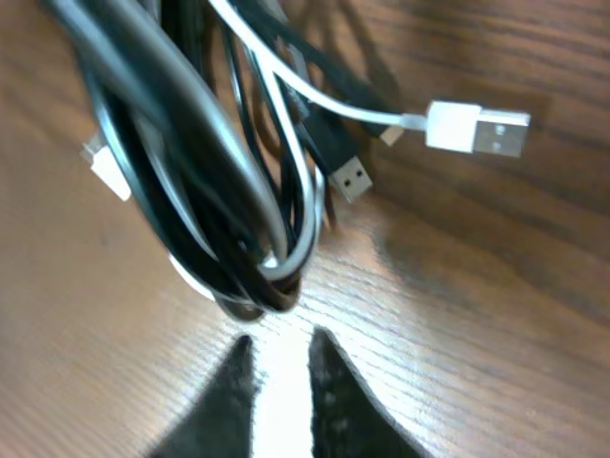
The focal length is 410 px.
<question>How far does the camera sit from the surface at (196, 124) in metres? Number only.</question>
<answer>0.07</answer>
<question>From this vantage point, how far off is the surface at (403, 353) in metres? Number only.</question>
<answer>0.15</answer>
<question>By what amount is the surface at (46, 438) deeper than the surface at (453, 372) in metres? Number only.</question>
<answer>0.06</answer>
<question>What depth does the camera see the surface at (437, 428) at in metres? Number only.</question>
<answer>0.14</answer>
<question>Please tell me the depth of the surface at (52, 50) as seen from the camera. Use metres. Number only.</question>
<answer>0.20</answer>
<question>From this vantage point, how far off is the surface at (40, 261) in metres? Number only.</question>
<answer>0.20</answer>
